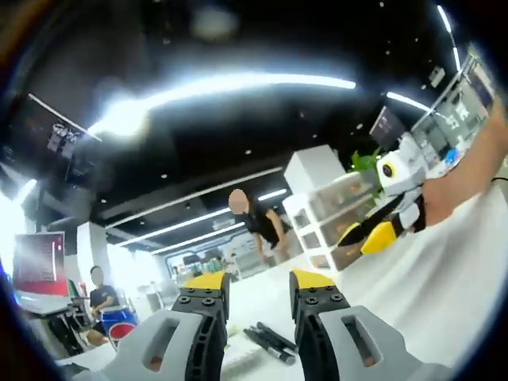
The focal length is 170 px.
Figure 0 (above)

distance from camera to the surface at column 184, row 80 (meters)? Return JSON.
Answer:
{"estimate_m": 1.57}
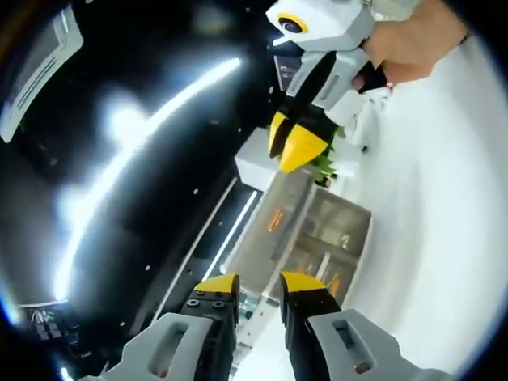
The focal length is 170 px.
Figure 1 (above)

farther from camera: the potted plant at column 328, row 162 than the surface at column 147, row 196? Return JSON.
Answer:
{"estimate": false}
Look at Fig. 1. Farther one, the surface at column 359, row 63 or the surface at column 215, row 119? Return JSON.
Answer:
{"estimate": "surface at column 215, row 119"}
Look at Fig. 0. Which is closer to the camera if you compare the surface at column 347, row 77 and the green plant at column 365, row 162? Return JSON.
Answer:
{"estimate": "green plant at column 365, row 162"}
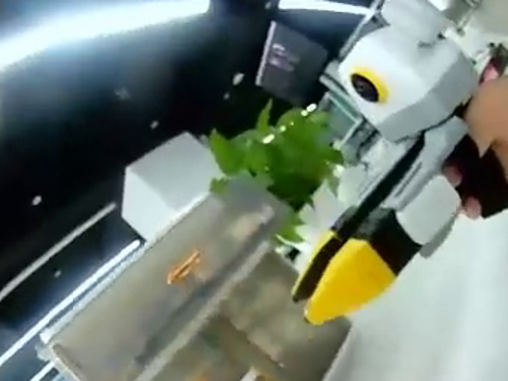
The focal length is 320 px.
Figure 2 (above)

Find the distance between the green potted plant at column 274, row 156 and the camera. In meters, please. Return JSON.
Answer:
{"estimate_m": 0.58}
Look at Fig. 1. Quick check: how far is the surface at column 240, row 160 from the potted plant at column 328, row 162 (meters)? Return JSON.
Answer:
{"estimate_m": 3.11}
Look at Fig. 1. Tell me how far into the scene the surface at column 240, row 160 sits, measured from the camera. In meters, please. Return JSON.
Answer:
{"estimate_m": 3.55}
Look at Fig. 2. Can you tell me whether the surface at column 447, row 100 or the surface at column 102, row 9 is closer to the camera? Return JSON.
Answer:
{"estimate": "surface at column 447, row 100"}
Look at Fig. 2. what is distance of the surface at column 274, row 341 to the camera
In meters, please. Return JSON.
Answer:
{"estimate_m": 0.27}
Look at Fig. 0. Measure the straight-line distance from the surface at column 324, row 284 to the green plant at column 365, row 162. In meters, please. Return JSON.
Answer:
{"estimate_m": 0.78}
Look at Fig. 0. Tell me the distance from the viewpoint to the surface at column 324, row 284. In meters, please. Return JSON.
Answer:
{"estimate_m": 0.08}
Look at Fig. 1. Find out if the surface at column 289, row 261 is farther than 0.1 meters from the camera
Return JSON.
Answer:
{"estimate": true}
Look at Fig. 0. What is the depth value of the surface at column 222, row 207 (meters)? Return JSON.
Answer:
{"estimate_m": 4.91}
